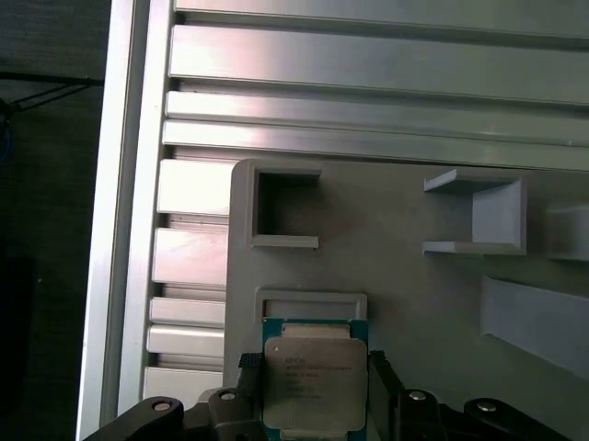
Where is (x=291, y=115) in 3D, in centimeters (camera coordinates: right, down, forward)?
(-0.1, -6.3, 21.1)

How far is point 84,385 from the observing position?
0.672 feet

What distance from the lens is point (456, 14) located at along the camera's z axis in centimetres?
21.2

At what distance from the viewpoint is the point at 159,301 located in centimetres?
20.8

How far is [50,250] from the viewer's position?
3.439 feet

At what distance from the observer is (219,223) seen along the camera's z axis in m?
0.211

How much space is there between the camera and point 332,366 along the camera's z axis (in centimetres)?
14.9

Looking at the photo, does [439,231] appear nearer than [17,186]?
Yes

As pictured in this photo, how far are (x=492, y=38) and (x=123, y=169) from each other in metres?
0.230

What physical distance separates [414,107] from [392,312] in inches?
4.67

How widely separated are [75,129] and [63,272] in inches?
16.63

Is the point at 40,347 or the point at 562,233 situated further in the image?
the point at 40,347

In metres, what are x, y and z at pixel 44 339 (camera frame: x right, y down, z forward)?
(-0.709, 0.330, 1.033)

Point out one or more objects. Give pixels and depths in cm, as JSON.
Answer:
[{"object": "tray", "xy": [405, 266], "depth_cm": 20.0}, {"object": "cpu", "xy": [313, 380], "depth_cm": 14.9}]

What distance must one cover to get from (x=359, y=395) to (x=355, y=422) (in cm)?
1.1

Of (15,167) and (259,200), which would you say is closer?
(259,200)

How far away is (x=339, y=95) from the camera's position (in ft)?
0.698

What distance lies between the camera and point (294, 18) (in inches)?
8.36
